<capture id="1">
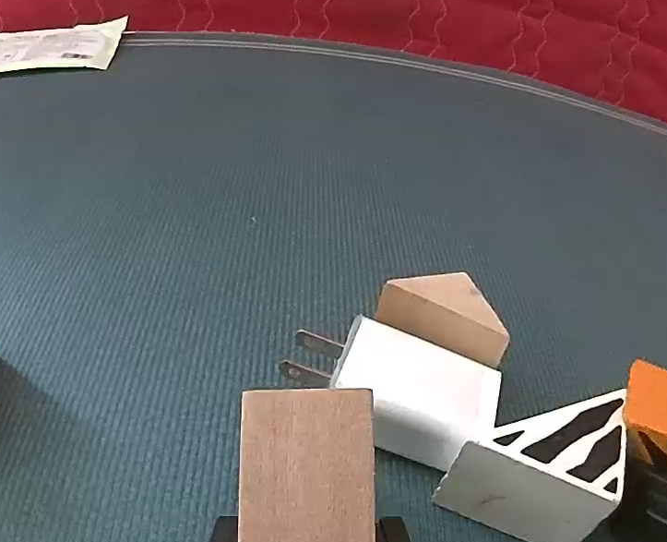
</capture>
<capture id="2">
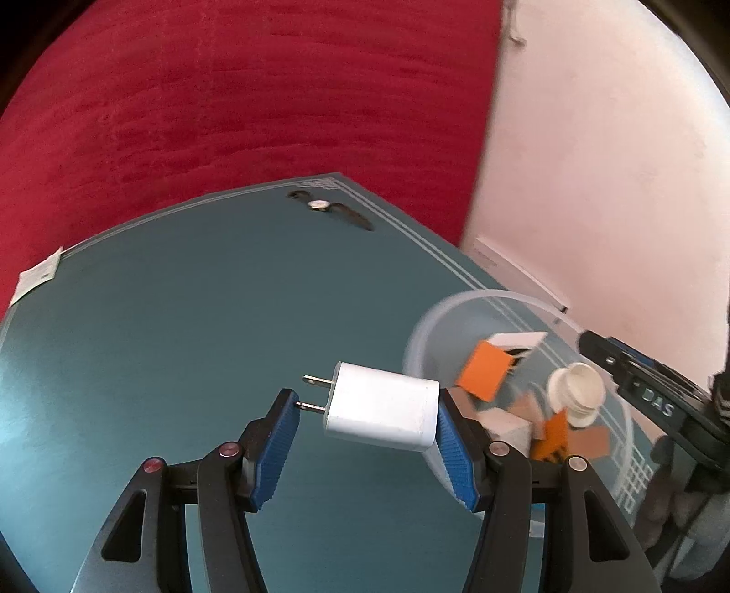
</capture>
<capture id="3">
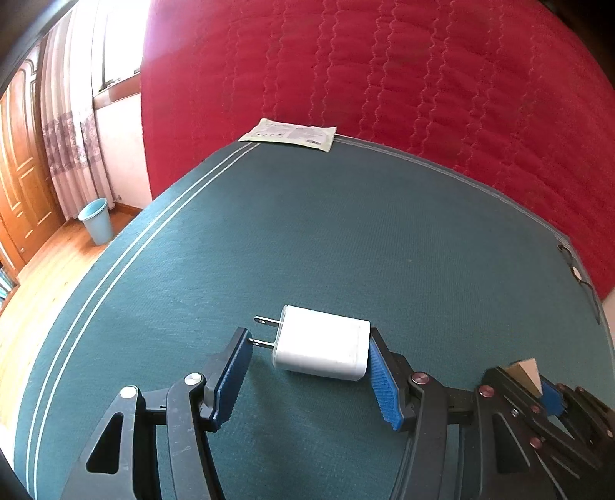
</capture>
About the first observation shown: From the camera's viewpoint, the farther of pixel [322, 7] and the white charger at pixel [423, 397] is pixel [322, 7].
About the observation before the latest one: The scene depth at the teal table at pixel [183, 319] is 0.232 metres.
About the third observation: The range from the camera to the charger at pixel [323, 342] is 0.100 metres.
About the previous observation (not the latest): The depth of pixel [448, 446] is 0.086 metres.
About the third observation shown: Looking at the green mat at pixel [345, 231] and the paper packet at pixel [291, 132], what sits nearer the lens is the green mat.
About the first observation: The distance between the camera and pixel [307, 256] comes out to 0.215 metres.
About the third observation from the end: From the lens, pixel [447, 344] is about 0.158 metres away.
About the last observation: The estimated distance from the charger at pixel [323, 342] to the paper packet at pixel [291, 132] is 0.363 metres.
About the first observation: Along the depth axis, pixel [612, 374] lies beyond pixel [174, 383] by 0.035 metres.
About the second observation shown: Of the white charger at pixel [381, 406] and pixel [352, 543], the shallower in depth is the white charger at pixel [381, 406].
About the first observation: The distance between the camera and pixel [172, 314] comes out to 0.179 metres.
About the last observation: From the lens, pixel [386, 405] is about 0.072 metres away.
